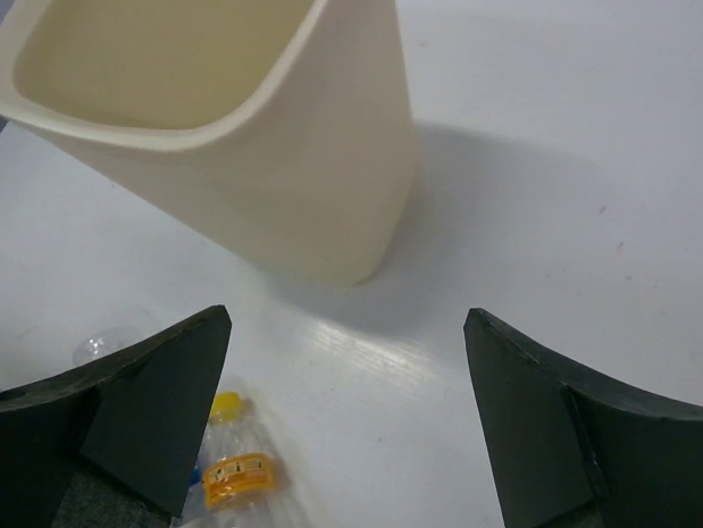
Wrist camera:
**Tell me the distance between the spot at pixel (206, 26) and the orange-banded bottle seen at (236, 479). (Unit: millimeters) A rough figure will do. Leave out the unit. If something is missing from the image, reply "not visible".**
365

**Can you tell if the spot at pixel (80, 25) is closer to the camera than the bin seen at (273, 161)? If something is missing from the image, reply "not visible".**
no

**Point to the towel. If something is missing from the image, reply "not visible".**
not visible

